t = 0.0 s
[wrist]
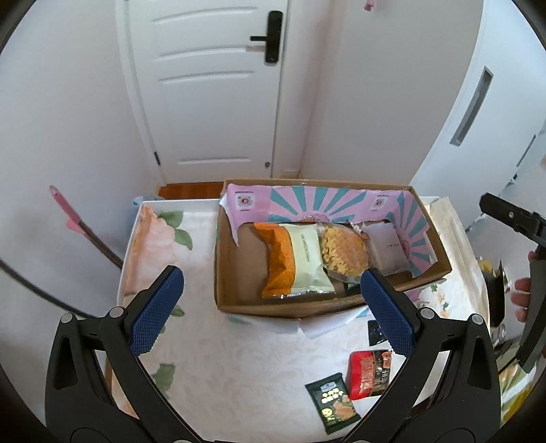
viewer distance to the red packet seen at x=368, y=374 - 0.197 m
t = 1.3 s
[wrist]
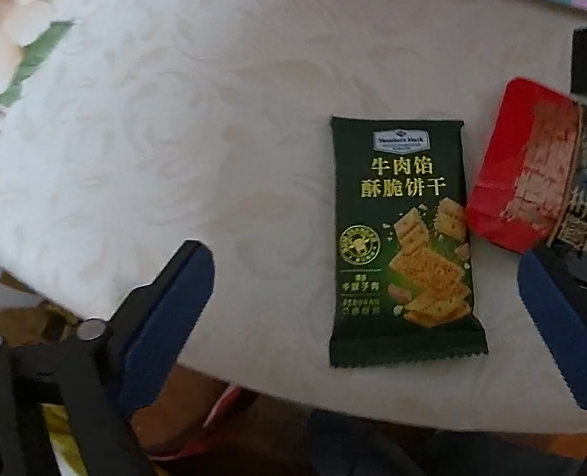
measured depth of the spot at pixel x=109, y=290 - 0.157 m
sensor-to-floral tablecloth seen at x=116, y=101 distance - 0.177 m
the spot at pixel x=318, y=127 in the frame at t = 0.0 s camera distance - 0.987 m
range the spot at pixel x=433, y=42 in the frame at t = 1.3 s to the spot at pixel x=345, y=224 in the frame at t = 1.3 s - 0.093 m
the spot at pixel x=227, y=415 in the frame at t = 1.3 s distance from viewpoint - 0.627 m
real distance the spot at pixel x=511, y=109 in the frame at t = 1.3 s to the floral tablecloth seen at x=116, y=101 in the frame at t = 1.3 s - 0.177 m
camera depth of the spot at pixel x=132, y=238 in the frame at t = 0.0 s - 0.273 m
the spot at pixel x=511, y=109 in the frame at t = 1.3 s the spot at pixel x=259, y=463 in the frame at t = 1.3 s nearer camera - the spot at pixel x=511, y=109 in the frame at t = 1.3 s
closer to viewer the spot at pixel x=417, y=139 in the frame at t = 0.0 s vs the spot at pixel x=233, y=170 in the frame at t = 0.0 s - the spot at pixel x=417, y=139 in the frame at t = 0.0 s
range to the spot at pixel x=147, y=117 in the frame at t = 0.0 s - 0.934 m
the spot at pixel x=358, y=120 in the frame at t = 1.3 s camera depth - 0.153 m
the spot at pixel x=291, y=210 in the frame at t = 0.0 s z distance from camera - 0.327 m
